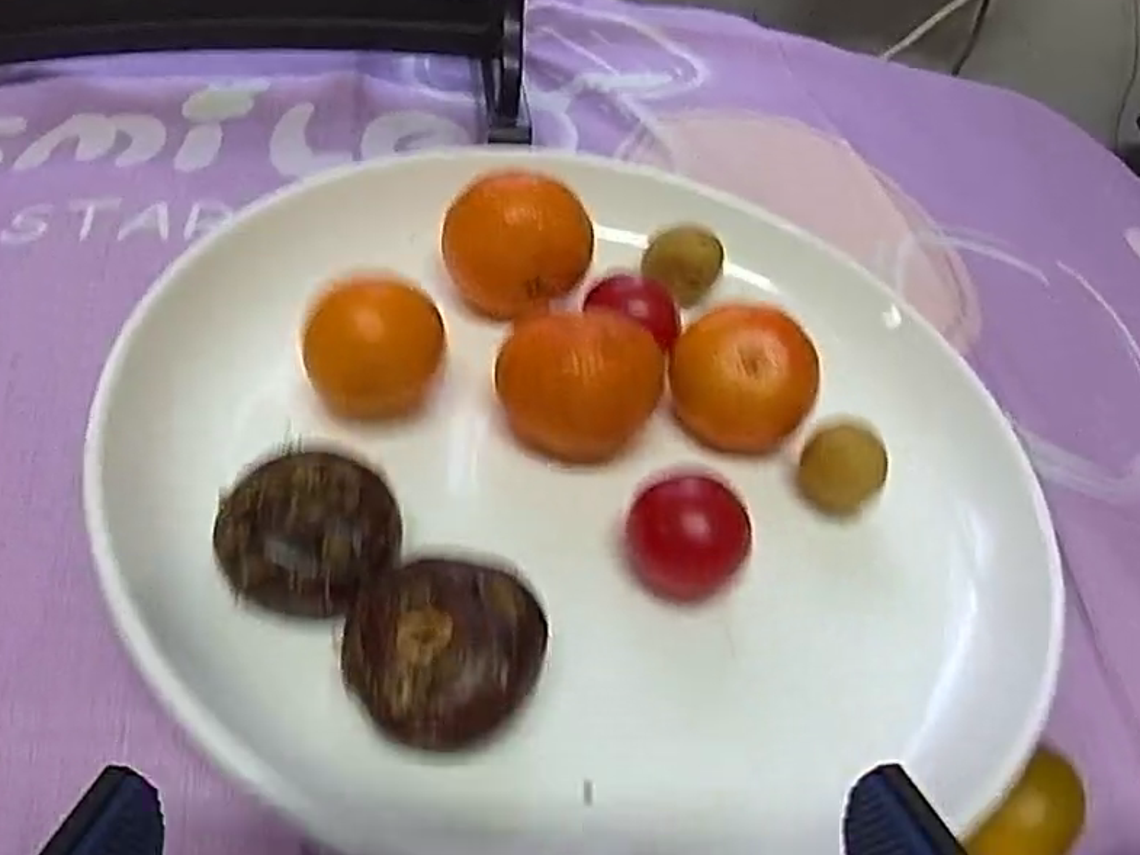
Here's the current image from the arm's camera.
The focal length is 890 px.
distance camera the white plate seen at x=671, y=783 About 18.9 centimeters.
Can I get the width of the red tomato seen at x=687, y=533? roughly 3.0 centimeters
